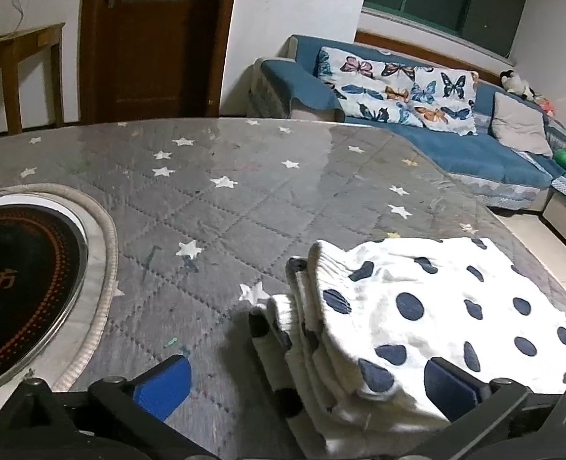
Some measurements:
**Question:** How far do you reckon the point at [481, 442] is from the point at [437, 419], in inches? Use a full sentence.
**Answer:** The real-world distance between the point at [481, 442] and the point at [437, 419] is approximately 4.3 in.

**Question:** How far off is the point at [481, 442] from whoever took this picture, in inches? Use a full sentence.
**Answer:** Seen from the camera, the point at [481, 442] lies at a depth of 2.3 in.

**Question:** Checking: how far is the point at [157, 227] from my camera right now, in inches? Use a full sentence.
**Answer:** In camera coordinates, the point at [157, 227] has a depth of 12.4 in.

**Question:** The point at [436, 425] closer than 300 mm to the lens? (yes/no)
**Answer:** Yes.

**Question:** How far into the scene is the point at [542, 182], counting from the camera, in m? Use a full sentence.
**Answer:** The point at [542, 182] lies at roughly 1.917 m from the camera.

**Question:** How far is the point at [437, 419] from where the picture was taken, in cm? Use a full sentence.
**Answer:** The point at [437, 419] appears at a camera distance of 15.0 cm.

